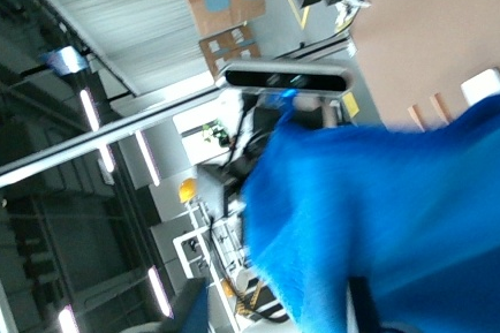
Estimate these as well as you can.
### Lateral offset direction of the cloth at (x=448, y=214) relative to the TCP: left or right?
Hmm, right.

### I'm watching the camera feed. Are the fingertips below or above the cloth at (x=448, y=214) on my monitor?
The fingertips appear below the cloth at (x=448, y=214) in the shot.

